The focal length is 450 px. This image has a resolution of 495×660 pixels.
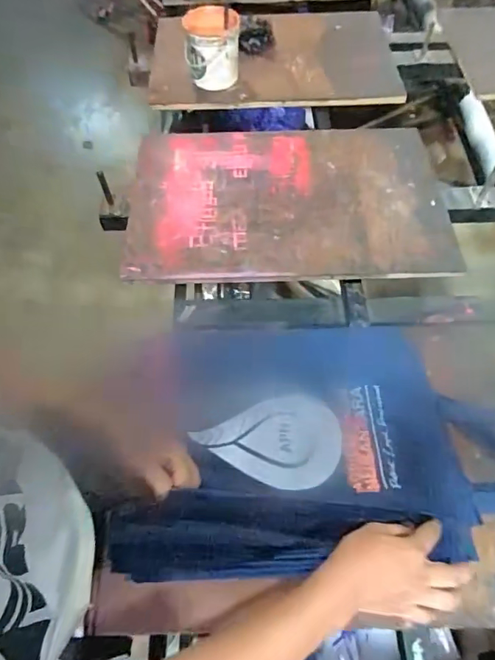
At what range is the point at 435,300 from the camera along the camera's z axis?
2.896 feet

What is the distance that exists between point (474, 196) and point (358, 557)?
2.509ft

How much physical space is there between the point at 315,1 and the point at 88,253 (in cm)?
141.6

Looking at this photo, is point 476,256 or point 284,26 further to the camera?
point 476,256

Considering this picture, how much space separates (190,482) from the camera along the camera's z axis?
54.0 cm

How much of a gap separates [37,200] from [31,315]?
0.55 metres

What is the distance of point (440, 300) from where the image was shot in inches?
34.56

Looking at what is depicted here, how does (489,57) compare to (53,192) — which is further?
(53,192)

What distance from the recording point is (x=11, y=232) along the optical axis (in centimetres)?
212.9

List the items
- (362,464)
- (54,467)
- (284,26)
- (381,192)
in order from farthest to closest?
(284,26), (381,192), (362,464), (54,467)

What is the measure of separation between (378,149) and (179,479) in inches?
30.52

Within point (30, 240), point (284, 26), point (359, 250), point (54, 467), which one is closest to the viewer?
point (54, 467)

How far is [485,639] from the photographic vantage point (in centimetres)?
127.0

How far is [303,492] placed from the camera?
572 mm

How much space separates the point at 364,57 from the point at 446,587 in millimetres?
1285

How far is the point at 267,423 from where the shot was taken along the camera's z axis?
0.62 m

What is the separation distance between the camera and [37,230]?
2.14 m

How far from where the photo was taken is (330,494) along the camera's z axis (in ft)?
1.86

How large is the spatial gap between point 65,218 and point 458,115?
6.634 feet

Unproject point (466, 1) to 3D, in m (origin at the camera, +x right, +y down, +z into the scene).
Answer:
(0.690, -1.035, 1.421)

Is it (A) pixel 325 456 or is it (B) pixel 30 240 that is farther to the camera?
(B) pixel 30 240

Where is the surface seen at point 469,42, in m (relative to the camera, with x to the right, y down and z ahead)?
(0.735, -0.952, 1.495)

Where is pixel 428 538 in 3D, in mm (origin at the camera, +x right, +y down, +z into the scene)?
(190, 219, 475)
